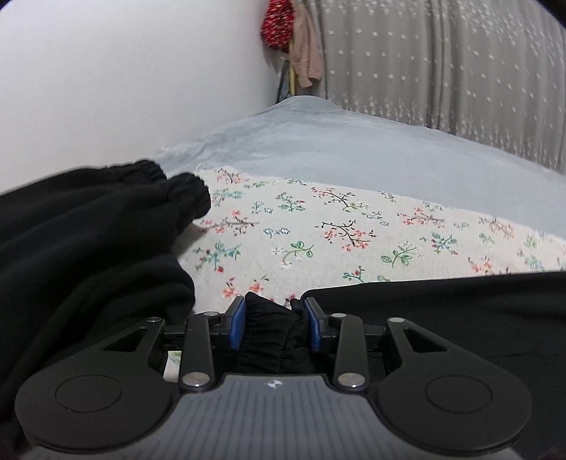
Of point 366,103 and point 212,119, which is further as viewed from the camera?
point 366,103

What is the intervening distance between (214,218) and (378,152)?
0.420m

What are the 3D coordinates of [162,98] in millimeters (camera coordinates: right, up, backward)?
(-531, 680, -1044)

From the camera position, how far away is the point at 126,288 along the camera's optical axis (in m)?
0.152

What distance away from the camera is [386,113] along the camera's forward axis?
1.672 meters

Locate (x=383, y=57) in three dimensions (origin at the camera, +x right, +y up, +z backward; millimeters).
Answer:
(784, 1326, -1451)

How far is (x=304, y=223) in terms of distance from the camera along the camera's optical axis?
0.943 ft

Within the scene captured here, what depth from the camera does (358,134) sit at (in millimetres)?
670

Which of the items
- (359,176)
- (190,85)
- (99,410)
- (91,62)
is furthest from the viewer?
(190,85)

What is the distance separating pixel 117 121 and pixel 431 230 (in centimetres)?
114.3

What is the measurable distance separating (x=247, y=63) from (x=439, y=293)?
1864mm

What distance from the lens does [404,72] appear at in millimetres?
1438

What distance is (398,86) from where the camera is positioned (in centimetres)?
152.3

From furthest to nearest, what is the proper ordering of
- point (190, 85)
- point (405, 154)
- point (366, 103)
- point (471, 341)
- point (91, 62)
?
point (366, 103)
point (190, 85)
point (91, 62)
point (405, 154)
point (471, 341)

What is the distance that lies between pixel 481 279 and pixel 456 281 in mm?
28

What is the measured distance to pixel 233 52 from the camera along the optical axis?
135.9 cm

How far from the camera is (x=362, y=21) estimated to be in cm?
134.8

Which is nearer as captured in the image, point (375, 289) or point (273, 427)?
point (273, 427)

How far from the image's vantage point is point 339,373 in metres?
0.063

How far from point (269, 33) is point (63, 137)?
1.602m

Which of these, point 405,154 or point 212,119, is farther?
point 212,119

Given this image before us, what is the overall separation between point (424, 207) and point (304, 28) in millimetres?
1925

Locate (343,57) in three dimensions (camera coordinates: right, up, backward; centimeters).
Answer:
(51.5, 137.9, -158.0)
